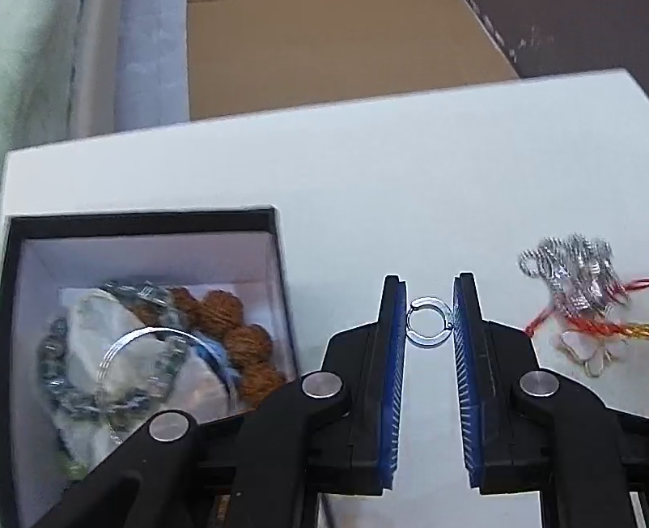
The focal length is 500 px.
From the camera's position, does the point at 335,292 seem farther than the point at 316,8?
No

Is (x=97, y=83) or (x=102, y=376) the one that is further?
(x=97, y=83)

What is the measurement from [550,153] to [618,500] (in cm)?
26.7

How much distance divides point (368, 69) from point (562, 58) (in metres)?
0.39

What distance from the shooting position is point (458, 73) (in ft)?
3.14

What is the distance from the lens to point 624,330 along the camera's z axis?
22.3cm

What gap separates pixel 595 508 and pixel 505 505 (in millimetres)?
158

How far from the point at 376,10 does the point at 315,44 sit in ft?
0.67

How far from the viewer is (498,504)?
0.615ft

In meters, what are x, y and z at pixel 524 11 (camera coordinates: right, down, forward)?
(0.416, -0.530, 0.894)

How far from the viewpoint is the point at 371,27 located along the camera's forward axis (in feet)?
3.27

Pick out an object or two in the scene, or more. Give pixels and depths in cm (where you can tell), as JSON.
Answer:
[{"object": "clear ring", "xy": [429, 322]}, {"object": "black jewelry box", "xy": [142, 359], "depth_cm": 16.9}]

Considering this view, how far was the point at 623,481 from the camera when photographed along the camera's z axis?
0.181 feet

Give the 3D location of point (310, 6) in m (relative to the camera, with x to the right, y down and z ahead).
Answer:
(-0.049, -0.571, 1.014)

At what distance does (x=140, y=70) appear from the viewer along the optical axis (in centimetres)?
87.8

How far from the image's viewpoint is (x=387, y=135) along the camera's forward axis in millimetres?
273

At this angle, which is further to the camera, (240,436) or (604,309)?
(604,309)

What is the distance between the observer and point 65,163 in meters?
0.24
